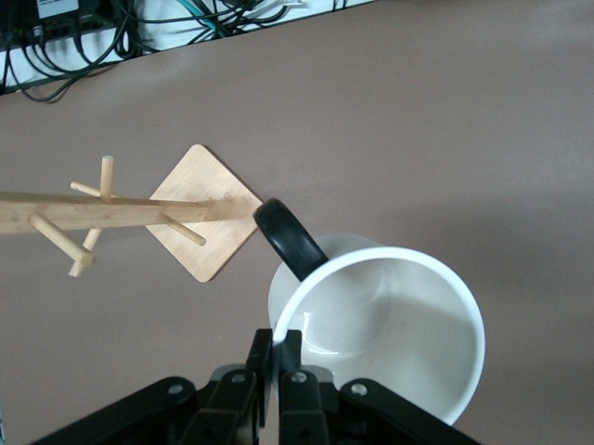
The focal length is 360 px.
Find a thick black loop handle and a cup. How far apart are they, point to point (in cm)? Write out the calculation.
Thick black loop handle: at (291, 241), depth ≈ 15.9 cm
Cup: at (384, 314), depth ≈ 22.6 cm
Difference in the image plane ≈ 7.5 cm
Depth difference = 22.6 − 15.9 = 6.7 cm
Distance = √(difference in the image plane² + depth difference²) = √(7.5² + 6.7²) = 10.1 cm
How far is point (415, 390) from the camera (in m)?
0.182
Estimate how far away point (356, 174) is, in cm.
52.1
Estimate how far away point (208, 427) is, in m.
0.087
